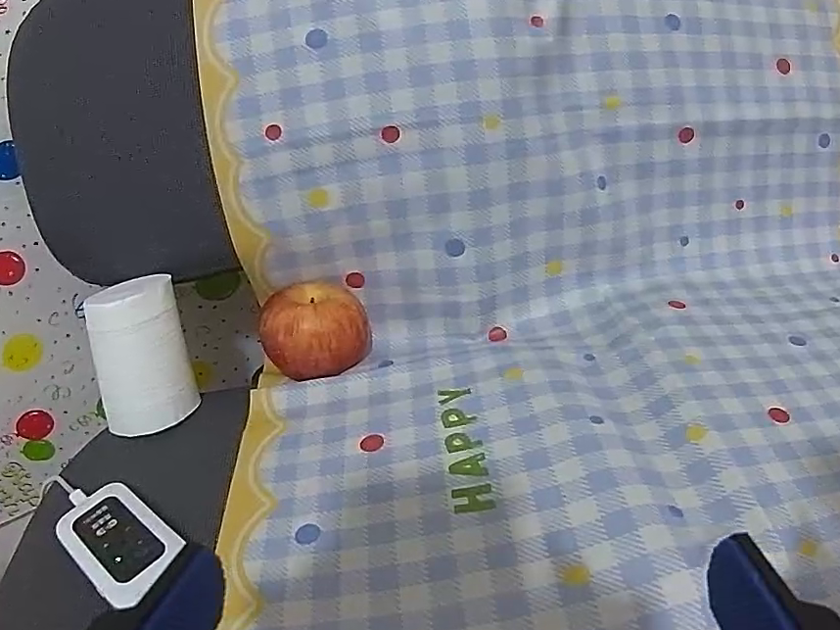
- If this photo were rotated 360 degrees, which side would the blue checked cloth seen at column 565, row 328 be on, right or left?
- right
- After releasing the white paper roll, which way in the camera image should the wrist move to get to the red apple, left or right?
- right
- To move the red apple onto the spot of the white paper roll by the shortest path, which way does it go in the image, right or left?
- left
